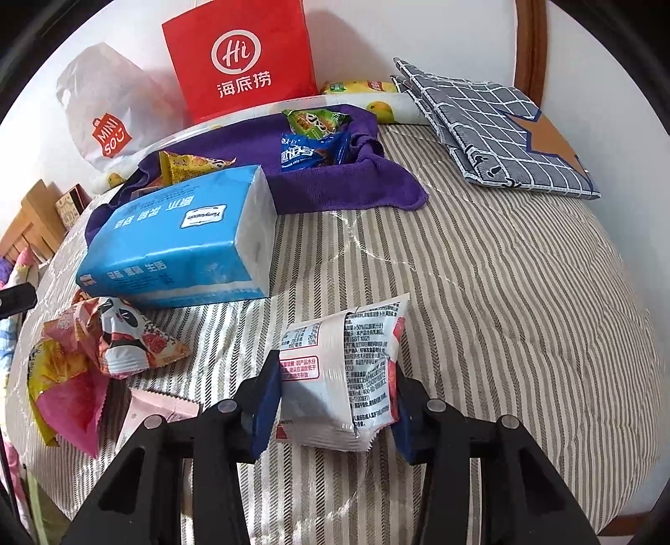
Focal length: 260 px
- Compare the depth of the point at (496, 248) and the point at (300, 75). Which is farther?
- The point at (300, 75).
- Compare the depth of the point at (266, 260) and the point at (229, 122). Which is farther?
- The point at (229, 122).
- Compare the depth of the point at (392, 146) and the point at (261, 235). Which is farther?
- The point at (392, 146).
